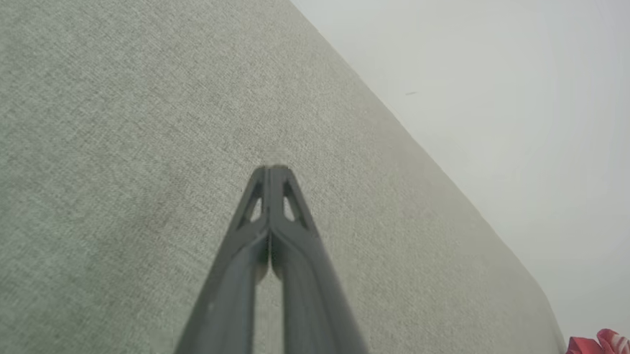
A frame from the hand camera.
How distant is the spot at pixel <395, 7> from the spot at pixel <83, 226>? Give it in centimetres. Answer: Just about 56.3 centimetres.
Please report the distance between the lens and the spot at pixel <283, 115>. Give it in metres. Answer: Somewhere near 0.235 metres.
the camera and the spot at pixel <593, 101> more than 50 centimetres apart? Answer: yes
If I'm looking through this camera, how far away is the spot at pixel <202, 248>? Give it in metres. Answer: It's about 0.148 metres away.
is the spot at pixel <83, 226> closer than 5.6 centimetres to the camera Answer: no
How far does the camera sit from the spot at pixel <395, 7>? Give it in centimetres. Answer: About 55.4 centimetres.
